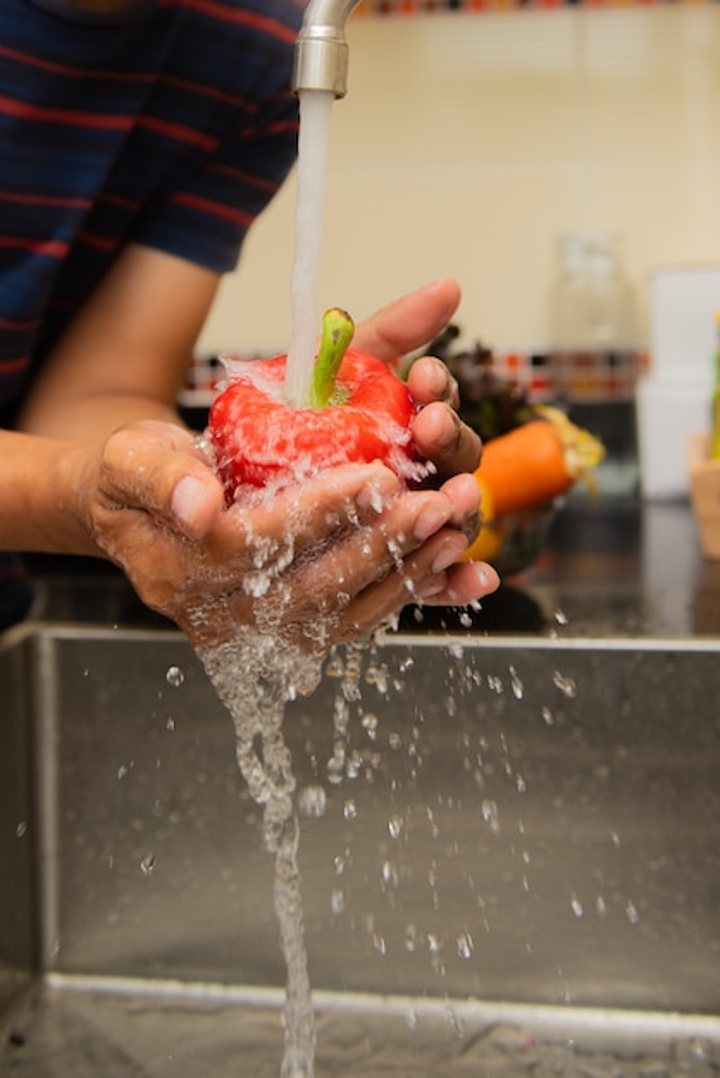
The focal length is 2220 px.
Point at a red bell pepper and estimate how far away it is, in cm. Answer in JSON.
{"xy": [316, 427], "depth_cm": 86.3}
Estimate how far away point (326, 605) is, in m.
0.88
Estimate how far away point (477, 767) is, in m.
1.12
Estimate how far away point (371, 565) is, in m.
0.86
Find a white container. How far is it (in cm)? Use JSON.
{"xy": [669, 431], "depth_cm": 181.0}
